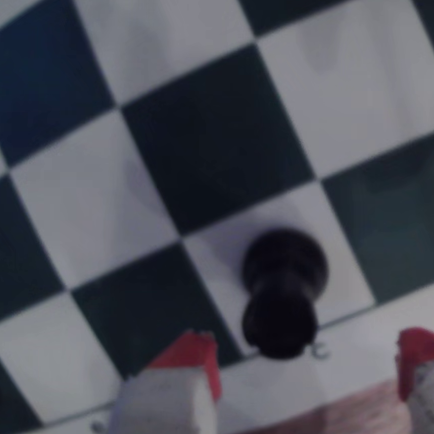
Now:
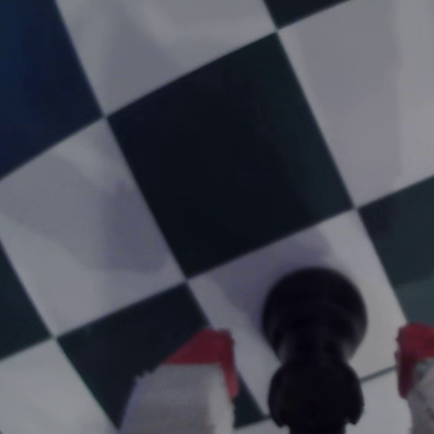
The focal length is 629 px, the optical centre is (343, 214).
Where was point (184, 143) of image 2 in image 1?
[181, 128]
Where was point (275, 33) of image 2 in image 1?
[254, 42]
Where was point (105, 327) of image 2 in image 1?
[113, 280]
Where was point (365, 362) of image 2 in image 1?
[327, 310]
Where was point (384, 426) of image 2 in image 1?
[346, 369]
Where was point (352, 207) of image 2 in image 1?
[316, 179]
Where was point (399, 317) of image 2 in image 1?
[356, 272]
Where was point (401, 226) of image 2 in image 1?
[357, 195]
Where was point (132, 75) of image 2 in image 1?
[141, 73]
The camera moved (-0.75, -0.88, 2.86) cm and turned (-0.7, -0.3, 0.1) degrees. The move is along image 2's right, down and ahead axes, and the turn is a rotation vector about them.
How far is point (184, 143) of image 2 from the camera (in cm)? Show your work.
Same point in image 1: (181, 128)
Lens distortion: too large to triangulate
Estimated depth ≈ 11.4 cm
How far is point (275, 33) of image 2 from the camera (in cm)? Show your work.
Same point in image 1: (254, 42)
Lens distortion: too large to triangulate
Estimated depth ≈ 10.9 cm
